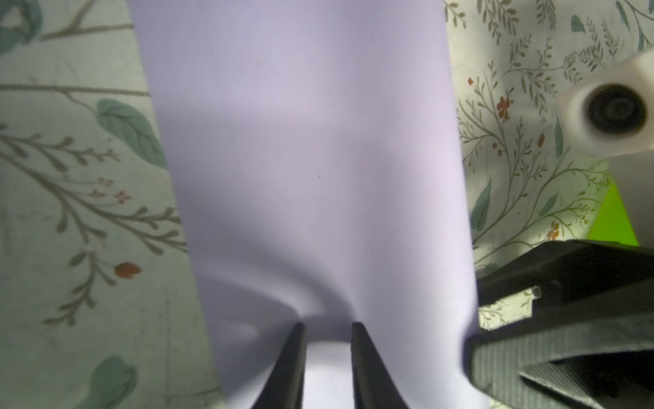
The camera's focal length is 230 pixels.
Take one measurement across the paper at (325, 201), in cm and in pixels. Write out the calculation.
True span ≈ 12.4 cm
Endpoints: (180, 218), (464, 186)
Apparent span = √((464 − 180)² + (218 − 186)²) = 286 px
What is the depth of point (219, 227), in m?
0.080
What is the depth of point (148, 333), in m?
0.076
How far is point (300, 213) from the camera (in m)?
0.089
